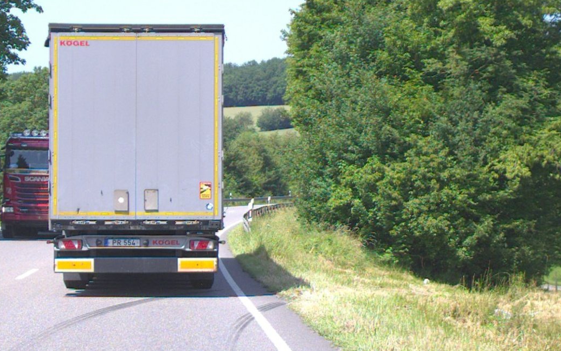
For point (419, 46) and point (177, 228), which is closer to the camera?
point (177, 228)

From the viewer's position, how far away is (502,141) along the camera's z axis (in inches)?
2052

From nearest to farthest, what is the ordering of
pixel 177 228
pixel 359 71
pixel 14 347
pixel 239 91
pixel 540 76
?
pixel 14 347
pixel 239 91
pixel 177 228
pixel 540 76
pixel 359 71

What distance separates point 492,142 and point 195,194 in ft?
89.5

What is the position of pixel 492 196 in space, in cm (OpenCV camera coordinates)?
(593, 59, 5234)

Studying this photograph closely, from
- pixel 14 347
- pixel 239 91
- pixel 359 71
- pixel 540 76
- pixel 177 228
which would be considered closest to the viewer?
pixel 14 347

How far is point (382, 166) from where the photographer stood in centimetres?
5261

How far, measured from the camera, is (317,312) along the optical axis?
75.6 ft

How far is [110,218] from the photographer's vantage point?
26037mm

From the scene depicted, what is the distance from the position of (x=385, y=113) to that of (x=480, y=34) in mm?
4208

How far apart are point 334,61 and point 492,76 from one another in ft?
26.2

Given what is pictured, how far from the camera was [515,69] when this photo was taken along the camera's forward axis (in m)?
53.6

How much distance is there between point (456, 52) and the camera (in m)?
55.0

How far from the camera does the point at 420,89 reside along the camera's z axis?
55.1 m

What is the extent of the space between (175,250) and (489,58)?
26.9 m

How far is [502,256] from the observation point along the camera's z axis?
5351 centimetres

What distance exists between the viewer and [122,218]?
2603 cm

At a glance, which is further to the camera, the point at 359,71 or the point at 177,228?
the point at 359,71

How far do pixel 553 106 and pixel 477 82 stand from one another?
2.28m

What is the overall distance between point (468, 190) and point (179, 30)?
88.8ft

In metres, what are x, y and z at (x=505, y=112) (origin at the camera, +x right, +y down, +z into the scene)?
(6.32, -1.76, 52.67)

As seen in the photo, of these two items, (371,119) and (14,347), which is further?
(371,119)

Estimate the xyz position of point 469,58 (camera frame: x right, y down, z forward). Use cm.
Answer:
(528, -326, 5260)
